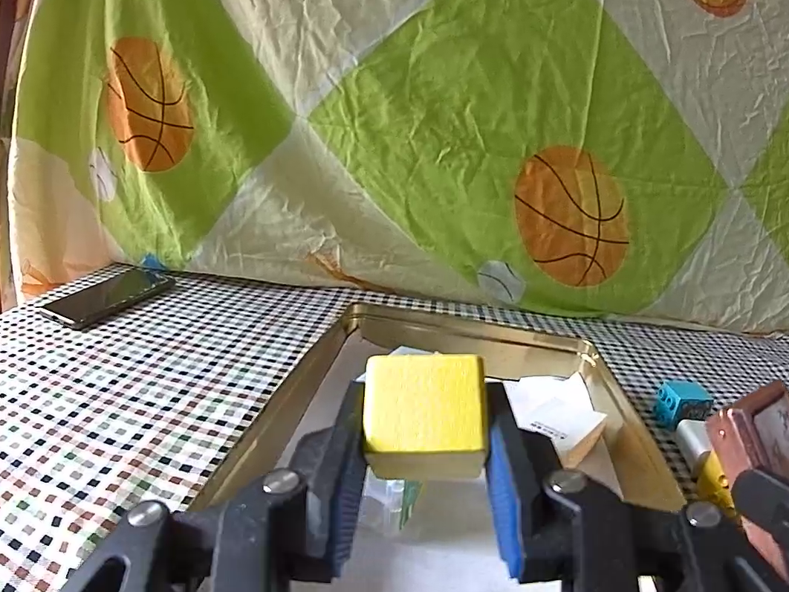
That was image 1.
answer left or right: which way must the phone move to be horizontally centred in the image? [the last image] Right.
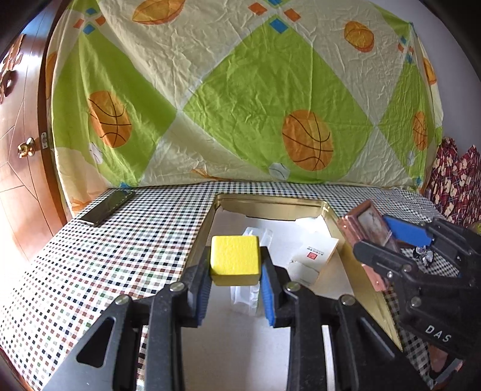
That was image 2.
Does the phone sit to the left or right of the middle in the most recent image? Left.
